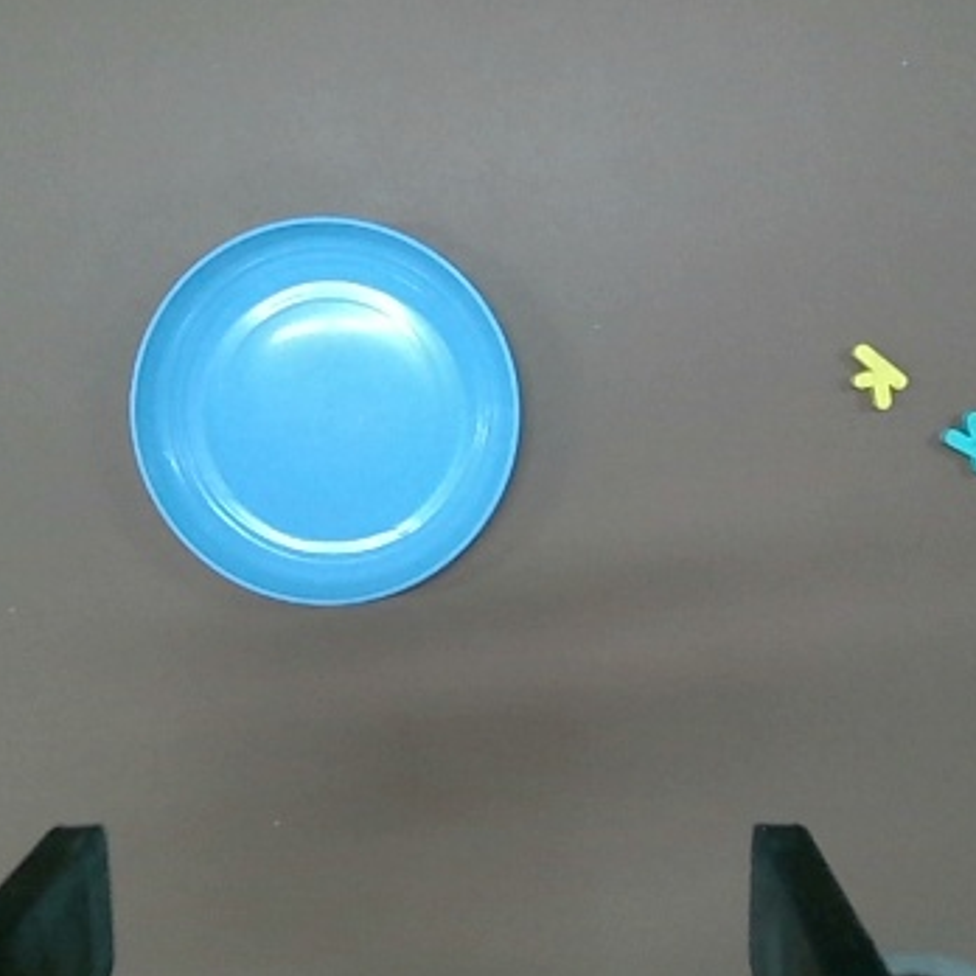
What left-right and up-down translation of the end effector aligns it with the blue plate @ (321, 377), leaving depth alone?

85 millimetres to the left and 58 millimetres up.

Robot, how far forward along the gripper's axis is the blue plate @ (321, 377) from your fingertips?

409 millimetres.

